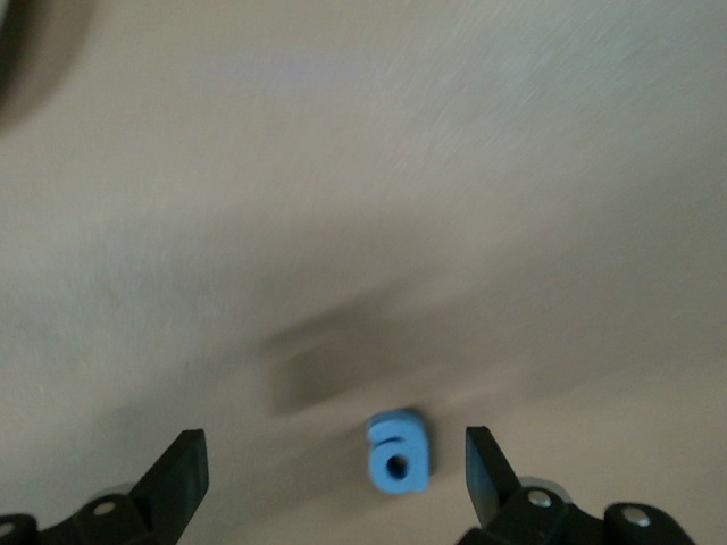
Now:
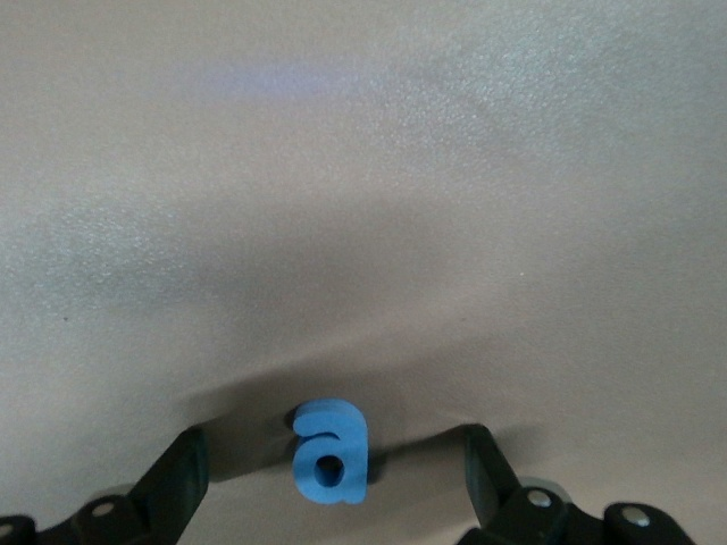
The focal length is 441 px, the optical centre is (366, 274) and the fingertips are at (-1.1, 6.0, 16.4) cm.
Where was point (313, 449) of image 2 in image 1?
[384, 451]
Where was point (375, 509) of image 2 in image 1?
[440, 494]
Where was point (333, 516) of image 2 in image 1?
[404, 502]
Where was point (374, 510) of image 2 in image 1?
[439, 495]
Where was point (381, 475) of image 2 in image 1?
[439, 467]
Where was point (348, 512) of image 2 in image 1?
[416, 499]
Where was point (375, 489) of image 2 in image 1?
[435, 479]
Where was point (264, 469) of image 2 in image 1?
[344, 470]
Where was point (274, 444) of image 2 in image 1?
[352, 450]
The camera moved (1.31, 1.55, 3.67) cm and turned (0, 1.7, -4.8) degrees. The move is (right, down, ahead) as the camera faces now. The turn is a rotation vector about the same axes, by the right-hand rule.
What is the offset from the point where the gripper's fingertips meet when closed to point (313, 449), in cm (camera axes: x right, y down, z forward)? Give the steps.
In image 1: (384, 451)
Lens distortion: small
Corrected for the turn = (384, 451) rotated by (0, -1.7, 4.8) degrees = (356, 451)
Disparity in x = 356 - 313 = 43 px
Pixels from centre = 356 - 366 = -10 px
Depth = (focal length * move right - pixels from centre * move ahead) / disparity = (441 * 1.31 - (-10) * 3.67) / 43 = (577.71 - (-36.7)) / 43 = 614.41 / 43 = 14.3 cm
Right of the camera = (x - centre x) * depth / focal length = (313 - 366) * 14.3 / 441 = -1.7 cm
Down from the camera = (y - centre y) * depth / focal length = (449 - 274) * 14.3 / 441 = 5.7 cm
Offset = (right, down, depth) - fingertips = (-1.7, 5.7, 14.3) - (-1.1, 6.0, 16.4) = (-0.6, -0.3, -2.1) cm
Between the fingers? yes
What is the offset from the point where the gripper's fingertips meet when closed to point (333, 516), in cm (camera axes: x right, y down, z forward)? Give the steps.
In image 1: (404, 502)
Lens distortion: small
Corrected for the turn = (404, 502) rotated by (0, -1.7, 4.8) degrees = (372, 503)
Disparity in x = 372 - 333 = 39 px
Pixels from centre = 372 - 366 = 6 px
Depth = (focal length * move right - pixels from centre * move ahead) / disparity = (441 * 1.31 - 6 * 3.67) / 39 = (577.71 - 22.02) / 39 = 555.69 / 39 = 14.2 cm
Right of the camera = (x - centre x) * depth / focal length = (333 - 366) * 14.2 / 441 = -1.1 cm
Down from the camera = (y - centre y) * depth / focal length = (516 - 274) * 14.2 / 441 = 7.8 cm
Offset = (right, down, depth) - fingertips = (-1.1, 7.8, 14.2) - (-1.1, 6.0, 16.4) = (0.0, 1.8, -2.2) cm
Between the fingers? maybe
